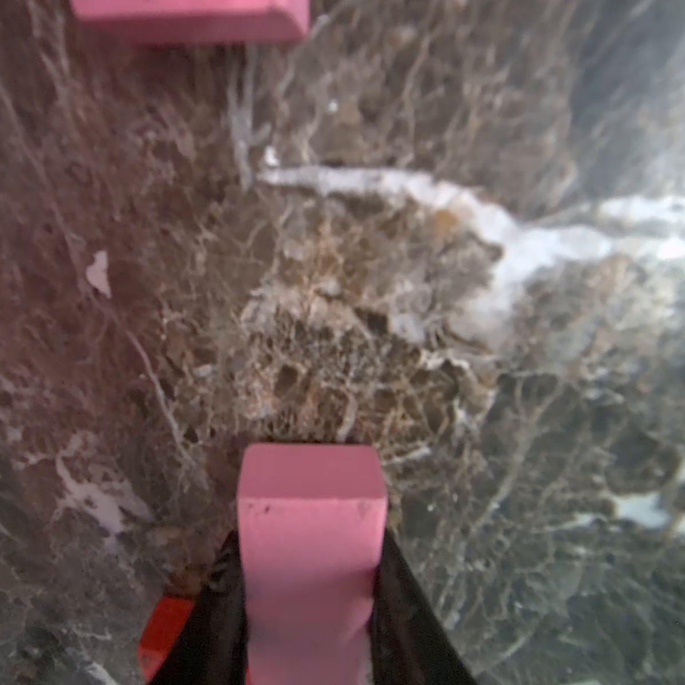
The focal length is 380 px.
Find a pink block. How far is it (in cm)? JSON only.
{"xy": [310, 491], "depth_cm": 7.4}
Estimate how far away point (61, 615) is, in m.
0.14
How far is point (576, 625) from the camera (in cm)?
9.5
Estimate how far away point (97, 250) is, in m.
0.08
